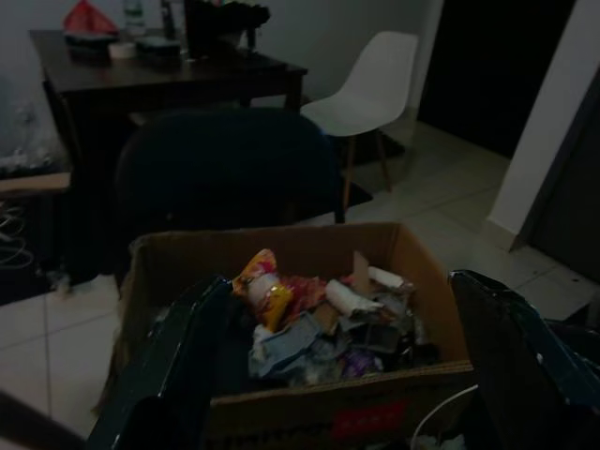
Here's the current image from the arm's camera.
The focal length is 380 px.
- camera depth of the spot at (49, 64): 1103mm
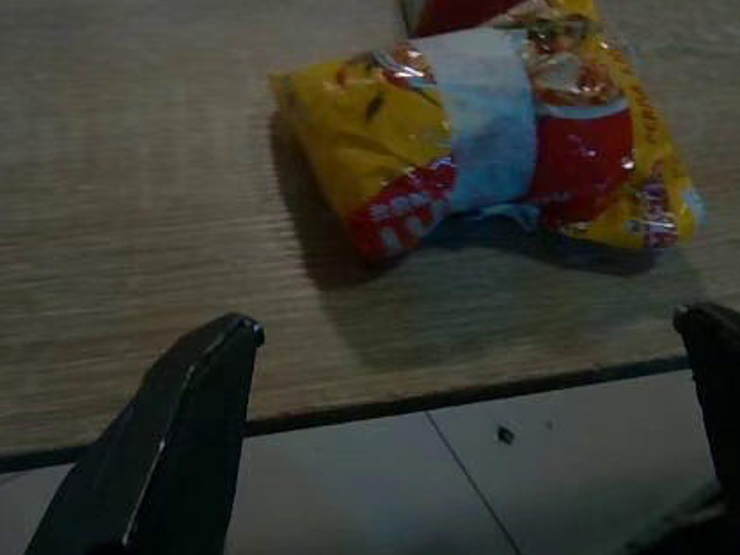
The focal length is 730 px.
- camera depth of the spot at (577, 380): 190mm
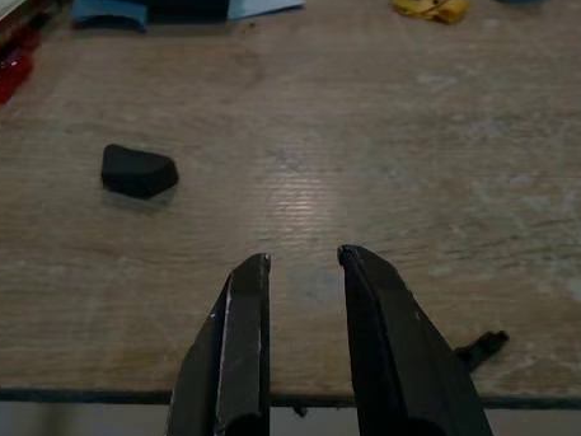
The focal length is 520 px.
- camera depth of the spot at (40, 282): 187mm
